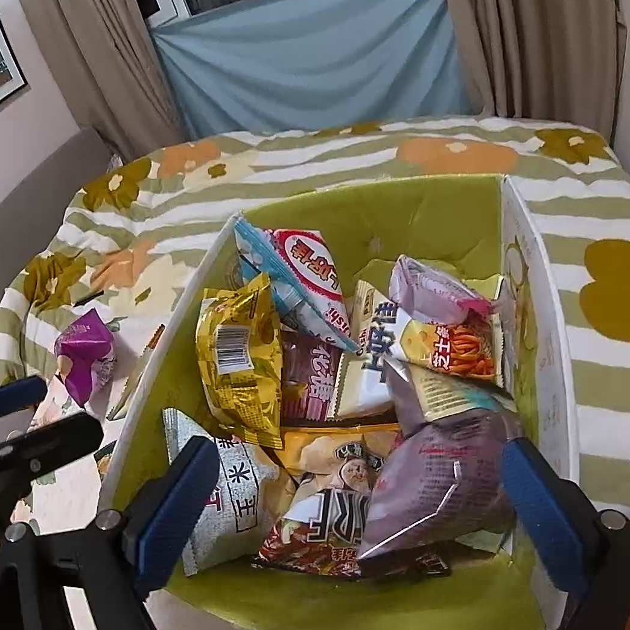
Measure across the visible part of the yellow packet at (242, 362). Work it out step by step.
Actual size ≈ 5.7 cm
Edges: (199, 366), (282, 359)
Size in the image = √((282 - 199)² + (366 - 359)²) = 83 px
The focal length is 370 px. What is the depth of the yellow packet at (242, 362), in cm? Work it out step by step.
Distance = focal length × actual size / size in the image = 370 × 5.7 / 83 = 25.4 cm
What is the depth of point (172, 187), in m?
1.07
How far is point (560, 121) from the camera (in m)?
1.02
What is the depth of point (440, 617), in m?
0.13
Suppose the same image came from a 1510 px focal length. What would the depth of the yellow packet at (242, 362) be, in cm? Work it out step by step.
Distance = focal length × actual size / size in the image = 1510 × 5.7 / 83 = 103.7 cm
